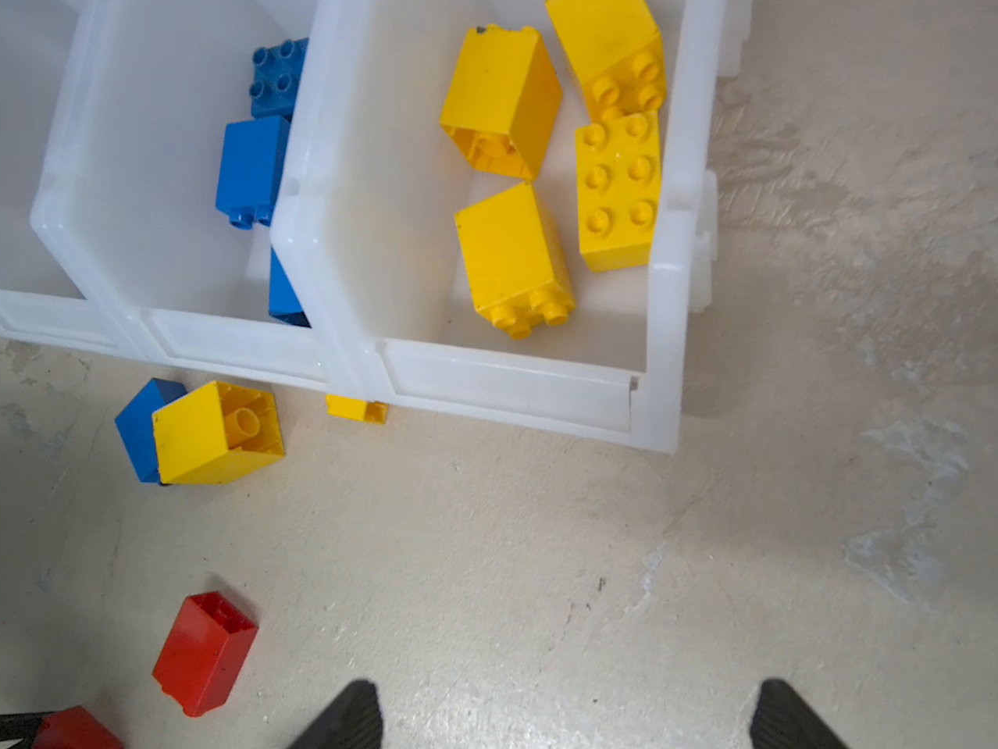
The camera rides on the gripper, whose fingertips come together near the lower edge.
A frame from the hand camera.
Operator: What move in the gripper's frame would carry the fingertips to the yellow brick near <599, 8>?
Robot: Right 15 mm, up 125 mm and forward 173 mm
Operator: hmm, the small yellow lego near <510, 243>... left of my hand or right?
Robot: Left
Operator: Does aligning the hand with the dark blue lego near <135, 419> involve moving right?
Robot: Nope
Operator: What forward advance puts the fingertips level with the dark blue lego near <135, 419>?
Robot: Approximately 176 mm
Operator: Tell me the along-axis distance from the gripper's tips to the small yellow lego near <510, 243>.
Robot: Approximately 136 mm
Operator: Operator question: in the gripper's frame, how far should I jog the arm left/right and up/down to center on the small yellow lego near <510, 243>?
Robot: Left 18 mm and up 54 mm
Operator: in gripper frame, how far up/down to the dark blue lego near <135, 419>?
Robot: Down 32 mm
